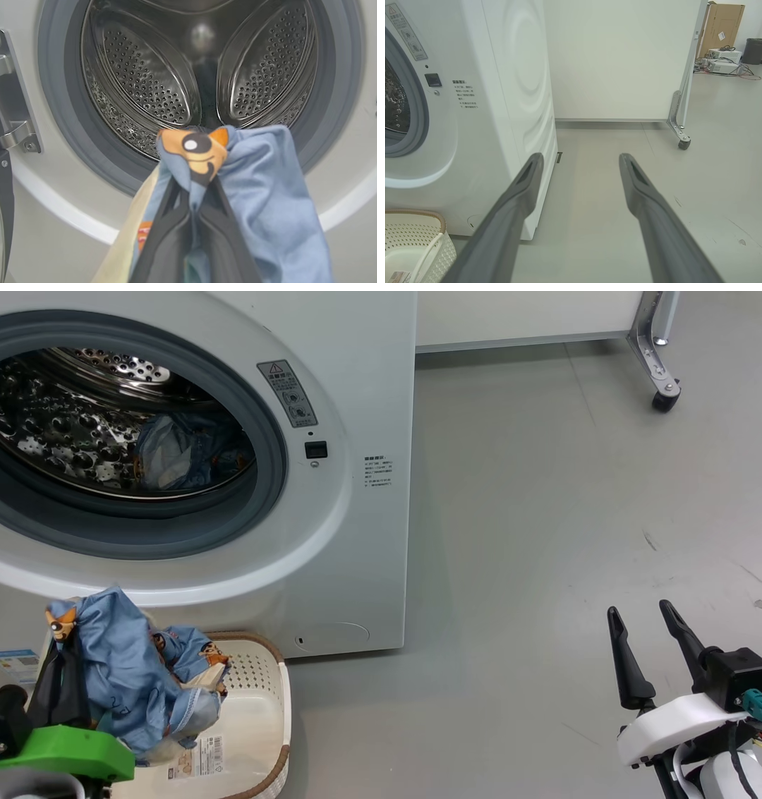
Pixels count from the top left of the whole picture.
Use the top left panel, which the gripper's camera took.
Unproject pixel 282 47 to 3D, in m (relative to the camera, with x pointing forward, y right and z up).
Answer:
(0.577, 0.197, 0.193)

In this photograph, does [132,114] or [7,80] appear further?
[132,114]

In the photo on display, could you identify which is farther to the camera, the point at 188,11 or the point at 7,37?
the point at 188,11

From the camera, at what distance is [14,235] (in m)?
0.382

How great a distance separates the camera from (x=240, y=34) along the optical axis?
55.8 cm

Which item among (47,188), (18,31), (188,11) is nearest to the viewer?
(18,31)

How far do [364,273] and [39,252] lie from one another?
467 millimetres

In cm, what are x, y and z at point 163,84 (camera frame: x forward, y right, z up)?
(63.2, -5.4, 12.7)

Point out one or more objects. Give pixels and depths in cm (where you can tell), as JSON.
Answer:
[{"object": "drum", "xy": [199, 33], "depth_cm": 55.7}, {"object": "clothes", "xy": [274, 196]}]

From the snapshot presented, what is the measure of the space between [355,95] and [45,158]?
0.352 meters

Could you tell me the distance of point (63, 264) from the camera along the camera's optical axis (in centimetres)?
40.9

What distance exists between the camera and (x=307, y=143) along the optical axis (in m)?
0.324

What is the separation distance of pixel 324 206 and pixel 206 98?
0.351 m

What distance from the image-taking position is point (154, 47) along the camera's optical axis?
58.9 cm

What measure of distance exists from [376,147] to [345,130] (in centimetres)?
4.7

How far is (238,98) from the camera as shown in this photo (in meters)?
0.634

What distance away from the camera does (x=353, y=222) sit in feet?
1.158

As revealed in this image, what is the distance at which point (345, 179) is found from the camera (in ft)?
1.120
